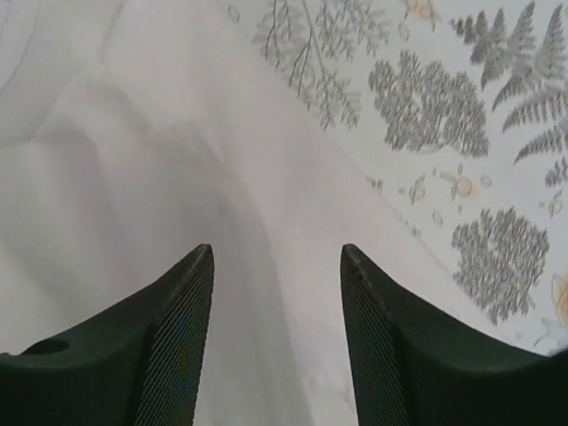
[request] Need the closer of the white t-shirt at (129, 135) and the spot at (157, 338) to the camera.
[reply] Closer: the spot at (157, 338)
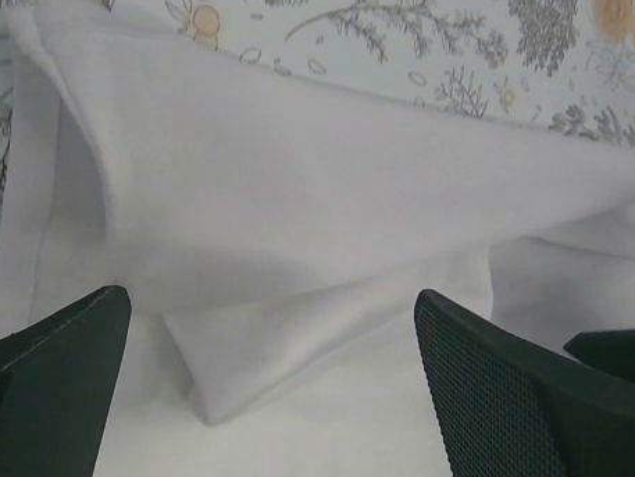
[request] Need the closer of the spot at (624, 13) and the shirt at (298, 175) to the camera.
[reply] Closer: the shirt at (298, 175)
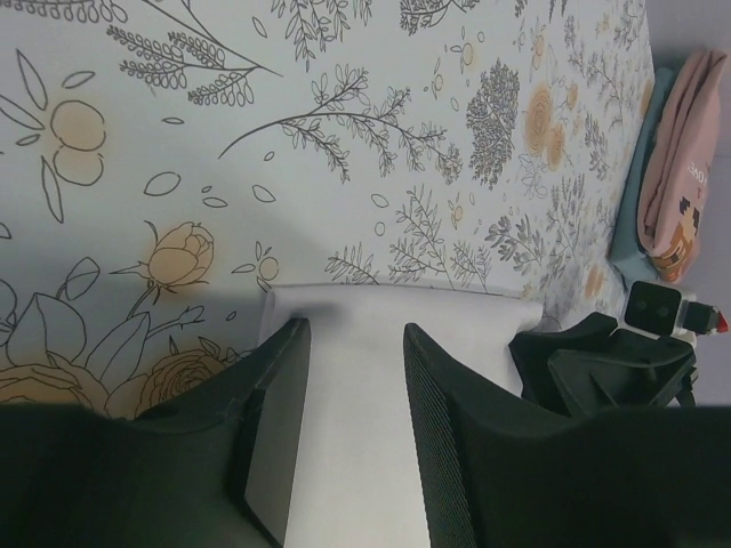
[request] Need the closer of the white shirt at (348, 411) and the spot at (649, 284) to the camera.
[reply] Closer: the white shirt at (348, 411)
